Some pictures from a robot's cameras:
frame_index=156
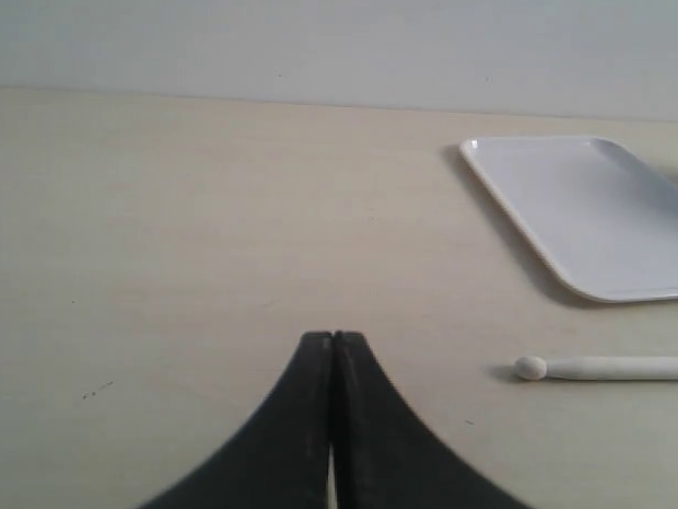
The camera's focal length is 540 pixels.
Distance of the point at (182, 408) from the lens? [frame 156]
30.5 cm
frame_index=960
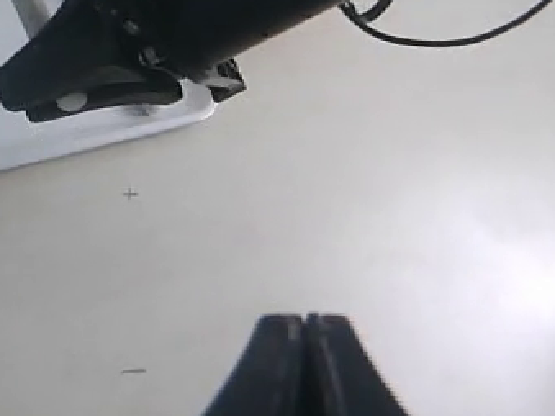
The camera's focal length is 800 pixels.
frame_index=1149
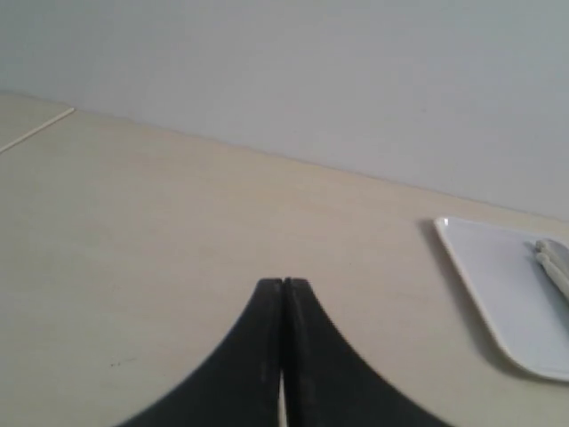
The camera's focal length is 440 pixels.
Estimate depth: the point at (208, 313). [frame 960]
47.1 cm
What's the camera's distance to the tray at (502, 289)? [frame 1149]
49.1 cm
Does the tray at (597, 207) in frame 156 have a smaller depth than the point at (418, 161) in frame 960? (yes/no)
yes
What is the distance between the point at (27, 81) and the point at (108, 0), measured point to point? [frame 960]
5.4 cm
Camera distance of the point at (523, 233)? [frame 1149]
61.5 cm
